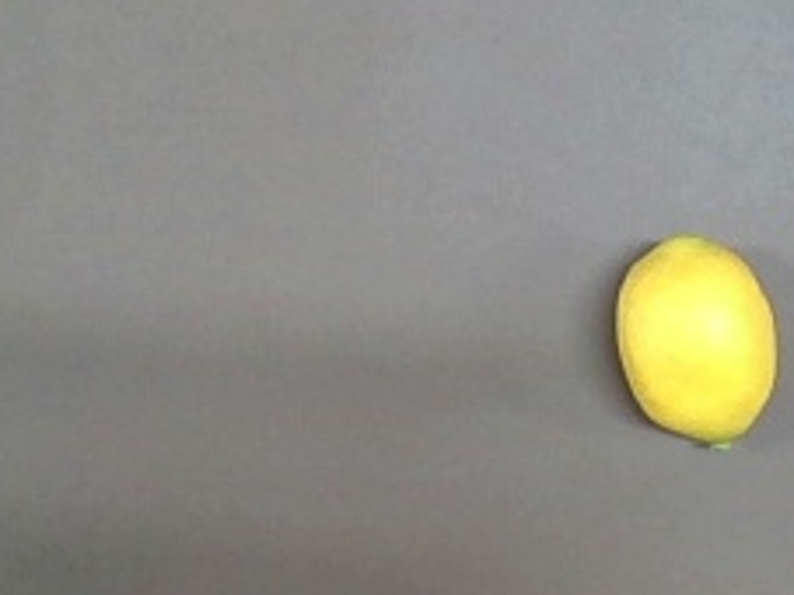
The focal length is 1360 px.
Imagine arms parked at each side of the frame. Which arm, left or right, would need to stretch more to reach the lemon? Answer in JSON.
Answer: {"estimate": "left"}
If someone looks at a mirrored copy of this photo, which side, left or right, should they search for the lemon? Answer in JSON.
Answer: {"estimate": "left"}
